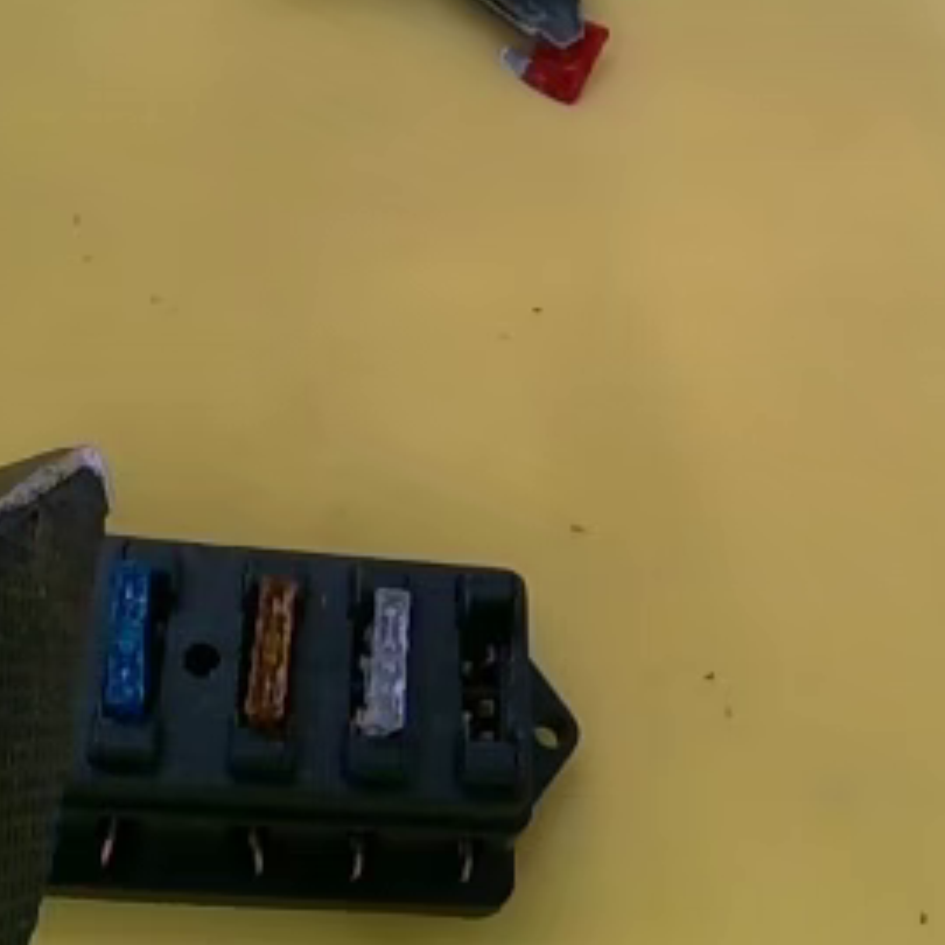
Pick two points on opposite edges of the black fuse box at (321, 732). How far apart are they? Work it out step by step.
Actual size ≈ 4.6 cm
Edge pixels: (307, 903), (337, 558)
Apparent size = √((337 − 307)² + (903 − 558)²) = 346 px
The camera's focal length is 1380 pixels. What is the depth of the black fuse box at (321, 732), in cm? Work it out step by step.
Depth = focal length × actual size / apparent size = 1380 × 4.6 / 346 = 18.3 cm
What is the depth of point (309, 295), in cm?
23.6
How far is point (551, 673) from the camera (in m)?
0.208
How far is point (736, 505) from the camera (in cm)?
22.5
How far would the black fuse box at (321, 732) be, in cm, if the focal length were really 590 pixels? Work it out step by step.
Depth = focal length × actual size / apparent size = 590 × 4.6 / 346 = 7.8 cm
